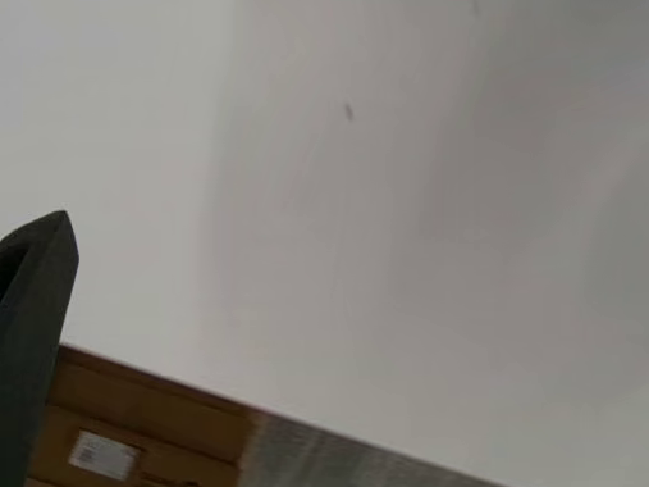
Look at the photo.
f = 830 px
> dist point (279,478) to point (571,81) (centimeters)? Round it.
roughly 154 centimeters
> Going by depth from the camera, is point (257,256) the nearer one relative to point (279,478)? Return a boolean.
true
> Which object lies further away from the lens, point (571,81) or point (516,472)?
point (516,472)
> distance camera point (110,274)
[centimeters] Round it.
roughly 27 centimeters
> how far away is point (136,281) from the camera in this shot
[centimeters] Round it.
roughly 27 centimeters
